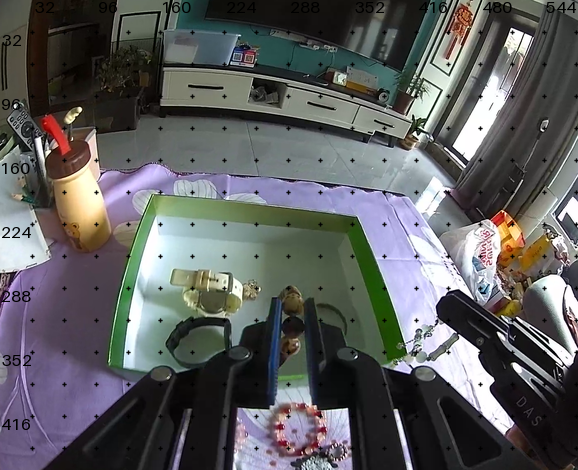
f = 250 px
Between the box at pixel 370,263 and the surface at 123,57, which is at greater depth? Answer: The more distant is the surface at 123,57.
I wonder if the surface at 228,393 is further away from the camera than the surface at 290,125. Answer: No.
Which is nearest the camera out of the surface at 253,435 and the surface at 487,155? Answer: The surface at 253,435 is in front.
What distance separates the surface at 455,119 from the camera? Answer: It's 226.1 cm away.
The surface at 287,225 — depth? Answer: Looks like 34.3 cm.
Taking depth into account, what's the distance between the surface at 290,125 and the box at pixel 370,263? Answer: Straight line: 176.3 cm.
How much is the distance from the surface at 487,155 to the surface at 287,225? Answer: approx 227.0 cm
